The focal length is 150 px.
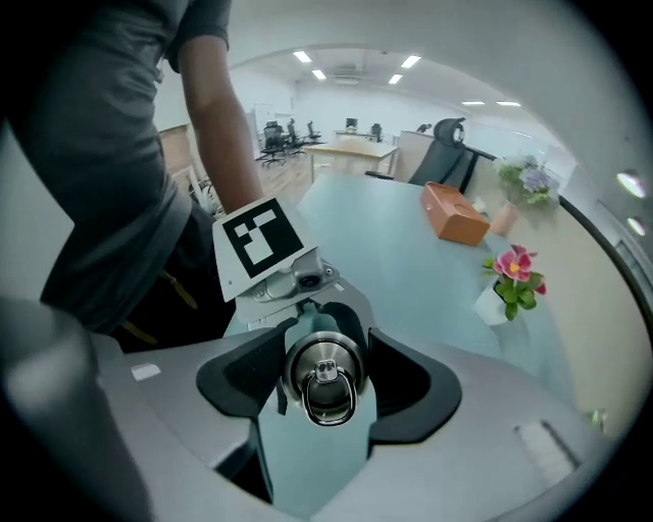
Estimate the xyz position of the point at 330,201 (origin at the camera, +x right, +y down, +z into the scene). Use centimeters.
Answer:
(0.5, -18.7, 51.2)

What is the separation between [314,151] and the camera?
1373 millimetres

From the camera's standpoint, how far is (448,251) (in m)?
0.35

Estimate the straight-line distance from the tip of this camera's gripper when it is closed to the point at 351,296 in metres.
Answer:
0.05

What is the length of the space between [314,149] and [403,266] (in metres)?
1.54

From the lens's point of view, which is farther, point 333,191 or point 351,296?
point 333,191

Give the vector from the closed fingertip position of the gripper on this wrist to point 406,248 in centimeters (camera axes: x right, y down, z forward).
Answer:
(20.1, -7.1, 24.9)

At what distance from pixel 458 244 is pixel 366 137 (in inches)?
200.53

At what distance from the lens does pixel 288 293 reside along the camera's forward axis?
0.401ft

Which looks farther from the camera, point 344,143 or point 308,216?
point 344,143

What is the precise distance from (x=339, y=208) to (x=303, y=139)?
5.21 metres

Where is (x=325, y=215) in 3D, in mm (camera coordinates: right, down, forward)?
(-8, -119, 448)

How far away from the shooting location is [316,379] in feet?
0.24

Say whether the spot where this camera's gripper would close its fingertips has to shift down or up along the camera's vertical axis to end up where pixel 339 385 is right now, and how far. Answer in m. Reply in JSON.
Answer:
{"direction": "down", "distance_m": 0.022}

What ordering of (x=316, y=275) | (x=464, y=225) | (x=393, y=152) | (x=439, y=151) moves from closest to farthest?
(x=316, y=275), (x=464, y=225), (x=439, y=151), (x=393, y=152)

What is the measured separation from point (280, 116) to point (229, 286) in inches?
233.47

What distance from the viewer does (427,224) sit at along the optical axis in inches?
16.98

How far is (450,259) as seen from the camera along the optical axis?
1.082ft

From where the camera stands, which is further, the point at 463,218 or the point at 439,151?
the point at 439,151

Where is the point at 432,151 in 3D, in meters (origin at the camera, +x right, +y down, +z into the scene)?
(0.699, -0.703, 0.799)

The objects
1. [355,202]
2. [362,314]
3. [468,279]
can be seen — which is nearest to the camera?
[362,314]

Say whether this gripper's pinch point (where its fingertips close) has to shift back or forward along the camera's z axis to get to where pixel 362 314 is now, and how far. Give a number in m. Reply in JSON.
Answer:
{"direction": "forward", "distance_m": 0.035}

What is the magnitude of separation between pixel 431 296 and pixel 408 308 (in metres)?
0.06

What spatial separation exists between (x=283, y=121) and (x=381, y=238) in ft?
18.91

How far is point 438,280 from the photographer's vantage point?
0.29 metres

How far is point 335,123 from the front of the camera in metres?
4.20

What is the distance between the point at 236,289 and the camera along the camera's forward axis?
0.10 m
